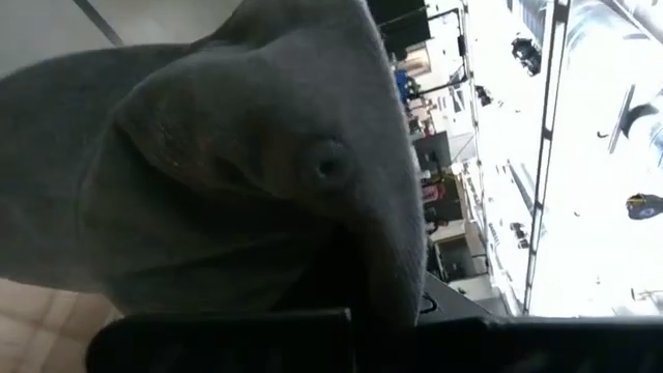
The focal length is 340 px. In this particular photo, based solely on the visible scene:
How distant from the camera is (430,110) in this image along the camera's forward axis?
169.68 inches

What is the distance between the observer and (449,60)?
13.675 ft

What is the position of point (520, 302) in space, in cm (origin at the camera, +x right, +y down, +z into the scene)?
(239.8, 145.2, 427.5)

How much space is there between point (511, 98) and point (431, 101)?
3.075 ft

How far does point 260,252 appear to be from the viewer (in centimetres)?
10.0

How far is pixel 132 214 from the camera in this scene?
0.335 feet

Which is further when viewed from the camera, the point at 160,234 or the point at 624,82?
the point at 624,82

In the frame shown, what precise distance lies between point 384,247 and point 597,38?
3138 mm

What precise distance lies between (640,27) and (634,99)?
0.45 m

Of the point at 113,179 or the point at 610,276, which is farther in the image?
the point at 610,276

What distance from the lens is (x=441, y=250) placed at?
4.59 m

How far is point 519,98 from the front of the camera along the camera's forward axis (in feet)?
11.79

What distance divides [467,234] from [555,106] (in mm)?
2006

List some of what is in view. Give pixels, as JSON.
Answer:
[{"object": "hat", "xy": [238, 165]}]

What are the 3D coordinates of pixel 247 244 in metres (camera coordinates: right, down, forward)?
(-0.026, 0.016, 0.100)

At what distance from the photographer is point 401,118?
0.255ft

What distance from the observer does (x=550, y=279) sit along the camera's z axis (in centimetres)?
389.6

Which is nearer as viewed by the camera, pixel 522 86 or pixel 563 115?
pixel 563 115
